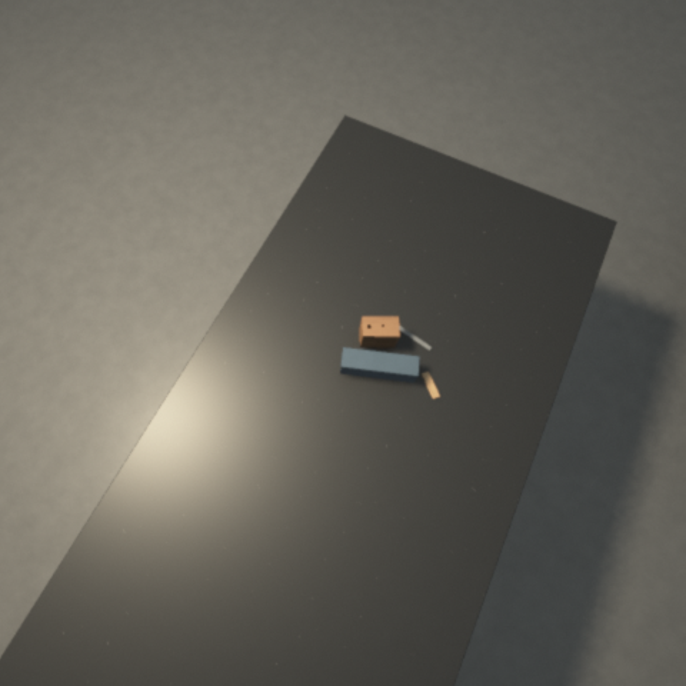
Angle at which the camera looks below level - 69 degrees
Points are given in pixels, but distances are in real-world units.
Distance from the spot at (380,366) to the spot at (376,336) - 3 in
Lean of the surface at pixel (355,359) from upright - 89 degrees
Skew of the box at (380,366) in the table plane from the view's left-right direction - 6 degrees
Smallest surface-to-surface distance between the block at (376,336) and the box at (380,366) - 1 in
